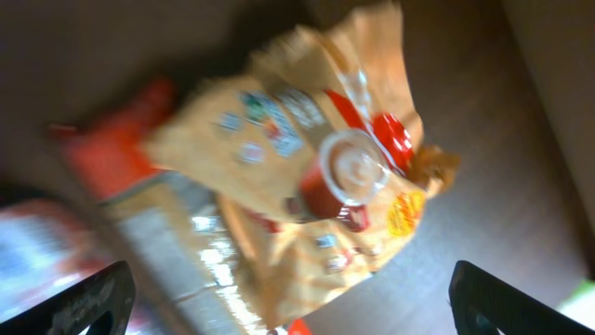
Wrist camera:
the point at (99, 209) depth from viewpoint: 257 mm.
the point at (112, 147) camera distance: 228 mm.
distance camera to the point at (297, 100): 215 mm.
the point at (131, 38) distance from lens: 250 mm.
